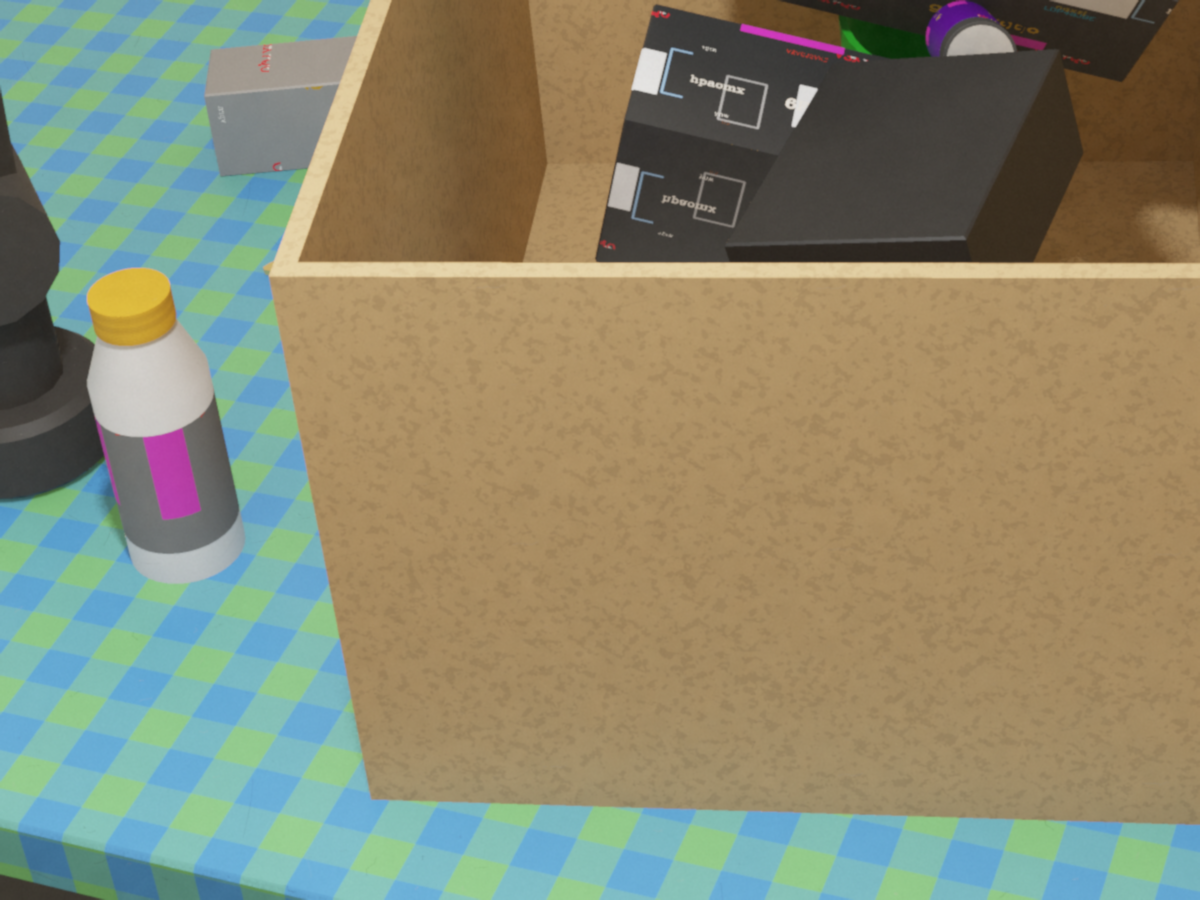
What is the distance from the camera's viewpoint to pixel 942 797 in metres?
0.912

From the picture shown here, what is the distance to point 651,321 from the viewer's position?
803 mm

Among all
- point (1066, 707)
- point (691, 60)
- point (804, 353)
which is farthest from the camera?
point (691, 60)

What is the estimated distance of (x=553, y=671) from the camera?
897mm

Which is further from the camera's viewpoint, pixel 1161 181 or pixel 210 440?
pixel 1161 181

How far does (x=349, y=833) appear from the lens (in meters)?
0.935

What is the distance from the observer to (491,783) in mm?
934

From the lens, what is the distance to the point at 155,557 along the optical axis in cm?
103.8

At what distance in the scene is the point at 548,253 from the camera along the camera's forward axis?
1.190 meters

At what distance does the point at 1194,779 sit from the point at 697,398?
21.7cm

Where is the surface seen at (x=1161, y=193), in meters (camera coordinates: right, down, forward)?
(0.241, -0.110, 1.186)

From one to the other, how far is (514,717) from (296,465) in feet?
0.721

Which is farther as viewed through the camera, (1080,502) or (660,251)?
(660,251)

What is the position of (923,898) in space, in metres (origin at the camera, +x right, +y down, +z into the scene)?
(0.105, 0.145, 0.891)

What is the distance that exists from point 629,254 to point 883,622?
20.9 cm

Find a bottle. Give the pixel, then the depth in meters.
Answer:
[161, 432], 1.000 meters

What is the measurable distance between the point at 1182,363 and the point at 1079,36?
25.5 centimetres

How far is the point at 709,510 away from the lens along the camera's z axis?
0.846 metres
